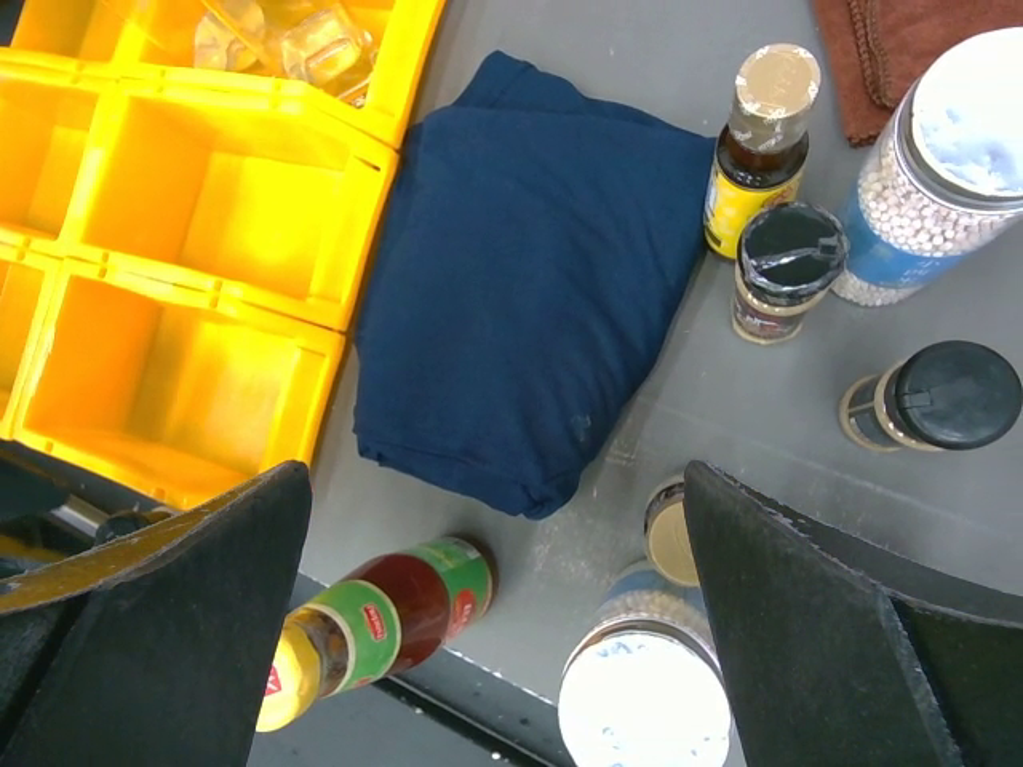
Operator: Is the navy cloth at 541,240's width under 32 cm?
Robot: Yep.
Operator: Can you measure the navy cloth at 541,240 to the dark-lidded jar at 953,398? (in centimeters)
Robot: My estimate is 21.1 cm.
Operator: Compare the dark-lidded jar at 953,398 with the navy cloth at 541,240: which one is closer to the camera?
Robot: The dark-lidded jar is closest.
